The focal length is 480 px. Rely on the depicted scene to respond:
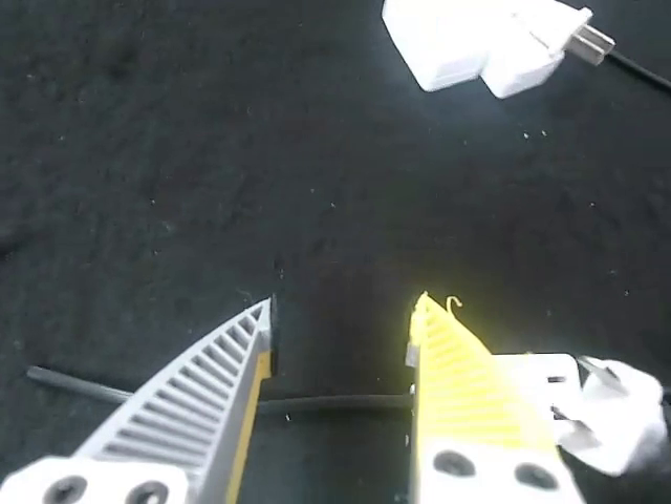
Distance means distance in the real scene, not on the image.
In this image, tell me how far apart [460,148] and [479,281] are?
2.37 inches

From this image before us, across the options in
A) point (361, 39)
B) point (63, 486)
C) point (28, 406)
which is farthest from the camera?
point (361, 39)

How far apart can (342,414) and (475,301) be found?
67 millimetres

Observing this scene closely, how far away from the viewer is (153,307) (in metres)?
0.170

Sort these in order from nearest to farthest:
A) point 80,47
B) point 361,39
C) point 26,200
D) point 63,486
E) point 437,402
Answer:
1. point 63,486
2. point 437,402
3. point 26,200
4. point 80,47
5. point 361,39

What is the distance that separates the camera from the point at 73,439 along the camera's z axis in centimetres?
15.3

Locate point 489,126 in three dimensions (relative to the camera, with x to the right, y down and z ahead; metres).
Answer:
(0.074, -0.053, 0.215)

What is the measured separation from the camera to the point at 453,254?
19.2 cm

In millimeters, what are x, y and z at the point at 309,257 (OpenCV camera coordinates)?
(-5, 5, 184)

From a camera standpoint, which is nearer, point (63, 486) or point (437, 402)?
point (63, 486)

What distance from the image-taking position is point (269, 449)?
16.0cm

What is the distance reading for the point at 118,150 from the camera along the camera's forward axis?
0.622 feet

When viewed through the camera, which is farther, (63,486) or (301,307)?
(301,307)

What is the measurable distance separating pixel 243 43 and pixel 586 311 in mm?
184

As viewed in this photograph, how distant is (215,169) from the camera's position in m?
0.192

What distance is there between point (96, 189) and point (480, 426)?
160 millimetres

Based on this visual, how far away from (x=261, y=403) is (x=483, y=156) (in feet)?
0.453

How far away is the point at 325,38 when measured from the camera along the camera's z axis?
22.1cm

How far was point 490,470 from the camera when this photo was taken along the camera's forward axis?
2.88 inches

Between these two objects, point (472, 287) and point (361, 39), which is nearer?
point (472, 287)

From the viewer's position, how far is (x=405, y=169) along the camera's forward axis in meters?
0.203

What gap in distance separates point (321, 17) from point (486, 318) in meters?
0.155

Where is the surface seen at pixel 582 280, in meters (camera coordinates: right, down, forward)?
(0.105, 0.015, 0.195)
